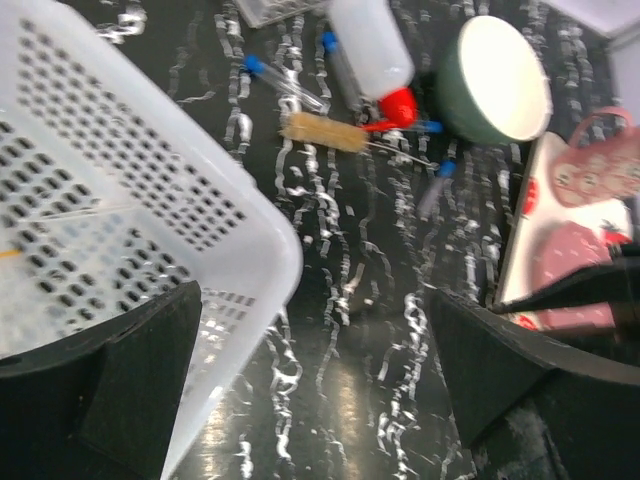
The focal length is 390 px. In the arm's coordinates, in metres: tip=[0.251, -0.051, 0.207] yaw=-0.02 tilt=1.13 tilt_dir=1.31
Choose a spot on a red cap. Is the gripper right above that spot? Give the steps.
Red cap: pixel (398, 105)
Going straight down, the gripper lands at: (232, 306)
Error right in the picture ≈ 0.175 m
Error up in the picture ≈ 0.218 m
Picture right, in the arm's axes = (cos(yaw), sin(yaw)) = (cos(-0.02), sin(-0.02)) = (1.000, -0.020)
Picture up, in the arm's axes = (-sin(yaw), cos(yaw)) = (0.020, 1.000)
Move = error right · picture right + error up · picture up = 0.175 · (1.000, -0.020) + 0.218 · (0.020, 1.000) = (0.179, 0.214) m
Goal = tip + move = (0.251, -0.051) + (0.179, 0.214) = (0.430, 0.163) m
Distance to move = √(0.179² + 0.214²) = 0.279 m
Lined up (within 0.02 m)? 0.279 ≥ 0.02, so no
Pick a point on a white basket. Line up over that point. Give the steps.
White basket: pixel (92, 135)
Going straight down, the gripper lands at: (232, 306)
Error right in the picture ≈ -0.094 m
Error up in the picture ≈ 0.112 m
Picture right, in the arm's axes = (cos(yaw), sin(yaw)) = (cos(-0.02), sin(-0.02)) = (1.000, -0.020)
Picture up, in the arm's axes = (-sin(yaw), cos(yaw)) = (0.020, 1.000)
Move = error right · picture right + error up · picture up = -0.094 · (1.000, -0.020) + 0.112 · (0.020, 1.000) = (-0.092, 0.114) m
Goal = tip + move = (0.251, -0.051) + (-0.092, 0.114) = (0.159, 0.063) m
Distance to move = √((-0.092)² + 0.114²) = 0.146 m
Lined up already (within 0.02 m)? 0.146 ≥ 0.02, so no
